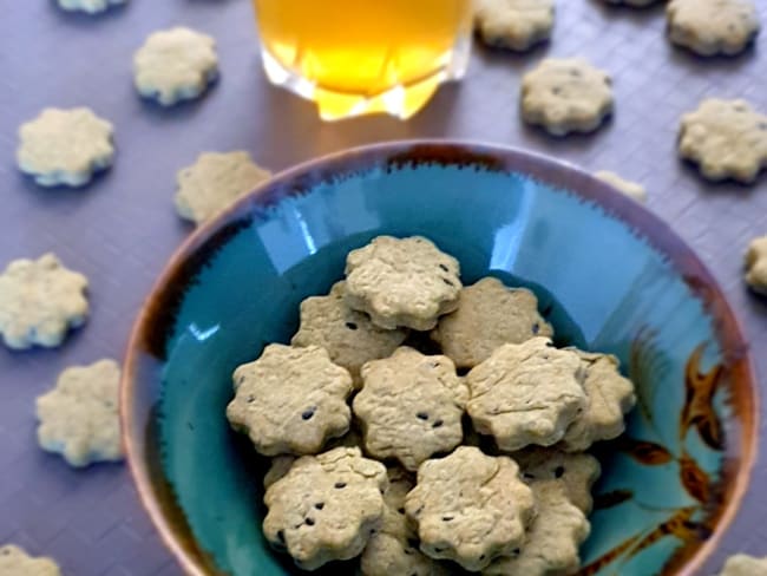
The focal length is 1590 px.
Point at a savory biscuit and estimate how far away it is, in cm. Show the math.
Pixel: (290, 400)
Edge pixels: (227, 408), (351, 392)
Apparent size = √((351 - 227)² + (408 - 392)²) = 125 px
Physical size ≈ 3.4 cm
Distance = focal length · physical size / apparent size = 1590 · 3.4 / 125 = 43.2 cm
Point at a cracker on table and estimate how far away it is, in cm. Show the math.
Pixel: (83, 414)
Edge pixels: (72, 465), (93, 362)
Apparent size = √((93 - 72)² + (465 - 362)²) = 105 px
Physical size ≈ 3.4 cm
Distance = focal length · physical size / apparent size = 1590 · 3.4 / 105 = 51.5 cm
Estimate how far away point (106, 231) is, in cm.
56.3
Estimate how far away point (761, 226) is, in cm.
55.5
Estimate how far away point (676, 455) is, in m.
0.417
